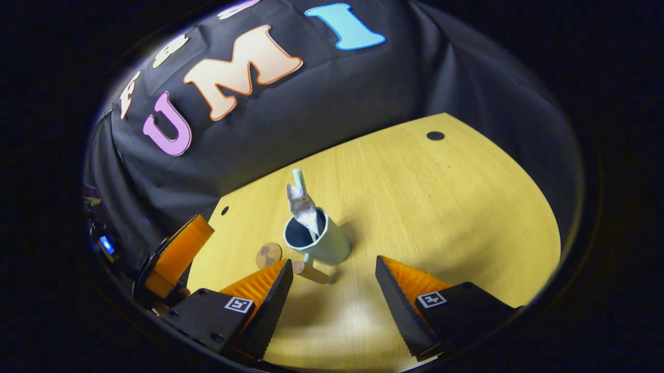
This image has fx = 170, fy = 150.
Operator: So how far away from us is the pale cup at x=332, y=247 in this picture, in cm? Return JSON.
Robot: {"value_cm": 22.9}
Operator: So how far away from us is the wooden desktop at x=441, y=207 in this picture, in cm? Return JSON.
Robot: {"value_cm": 25.4}
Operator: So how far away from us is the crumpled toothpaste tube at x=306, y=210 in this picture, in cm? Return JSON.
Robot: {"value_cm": 22.3}
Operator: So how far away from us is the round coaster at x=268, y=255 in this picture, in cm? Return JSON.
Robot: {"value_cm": 33.4}
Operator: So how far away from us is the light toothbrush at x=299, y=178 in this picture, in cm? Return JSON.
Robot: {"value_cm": 22.6}
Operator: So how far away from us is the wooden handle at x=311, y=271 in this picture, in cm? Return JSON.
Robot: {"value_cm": 19.4}
